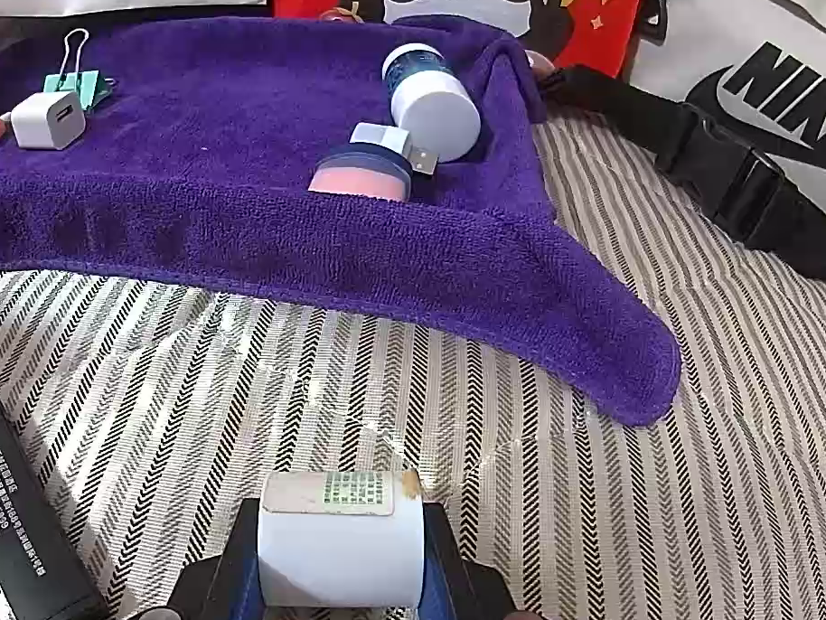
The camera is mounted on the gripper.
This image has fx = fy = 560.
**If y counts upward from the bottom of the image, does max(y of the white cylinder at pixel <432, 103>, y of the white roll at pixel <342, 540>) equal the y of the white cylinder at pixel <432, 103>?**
yes

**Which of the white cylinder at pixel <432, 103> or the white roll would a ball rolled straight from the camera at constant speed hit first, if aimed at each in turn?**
the white roll

